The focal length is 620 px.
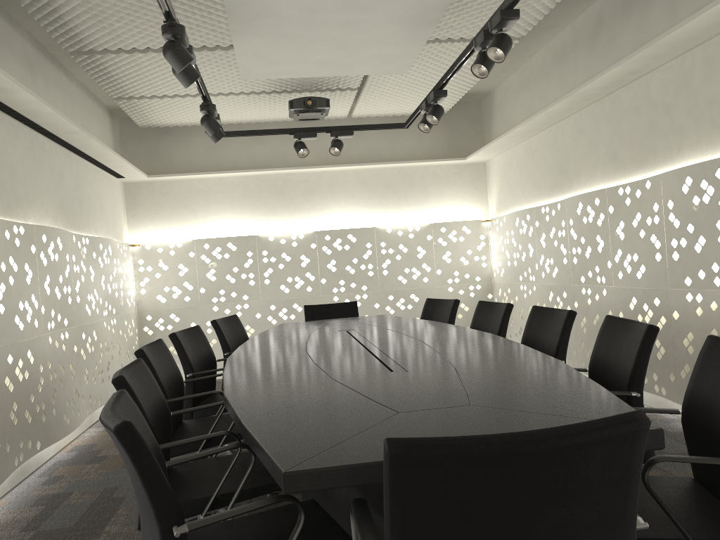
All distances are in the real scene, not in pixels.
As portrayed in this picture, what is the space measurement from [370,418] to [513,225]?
15.0 feet

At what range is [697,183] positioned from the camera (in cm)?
319

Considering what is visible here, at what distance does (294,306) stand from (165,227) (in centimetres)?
151

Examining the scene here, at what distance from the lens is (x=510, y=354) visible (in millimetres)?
2262

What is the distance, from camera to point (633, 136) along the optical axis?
3.87 metres

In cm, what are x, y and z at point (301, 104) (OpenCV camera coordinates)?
(-45, -130, 489)

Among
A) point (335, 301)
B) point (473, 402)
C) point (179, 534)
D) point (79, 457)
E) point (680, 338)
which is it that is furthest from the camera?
point (335, 301)

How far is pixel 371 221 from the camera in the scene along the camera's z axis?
21.2 feet

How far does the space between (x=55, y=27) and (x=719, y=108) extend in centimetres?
360

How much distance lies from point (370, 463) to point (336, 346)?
173 centimetres

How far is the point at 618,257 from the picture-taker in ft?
13.6

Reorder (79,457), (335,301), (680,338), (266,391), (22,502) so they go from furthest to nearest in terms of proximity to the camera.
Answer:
(335,301) > (79,457) > (680,338) > (22,502) > (266,391)

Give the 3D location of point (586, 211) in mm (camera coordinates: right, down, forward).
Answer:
(1587, -406, 4363)

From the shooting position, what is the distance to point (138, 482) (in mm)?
1218

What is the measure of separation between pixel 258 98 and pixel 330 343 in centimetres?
297

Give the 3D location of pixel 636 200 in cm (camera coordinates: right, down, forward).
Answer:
(168, -43, 380)

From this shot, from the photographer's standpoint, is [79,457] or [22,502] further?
[79,457]

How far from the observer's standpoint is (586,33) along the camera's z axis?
4.35 meters

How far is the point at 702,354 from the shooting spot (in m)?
1.68

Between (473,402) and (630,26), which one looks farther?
(630,26)

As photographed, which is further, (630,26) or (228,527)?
(630,26)

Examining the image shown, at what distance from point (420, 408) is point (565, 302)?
3.59 m

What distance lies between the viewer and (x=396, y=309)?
20.8 ft
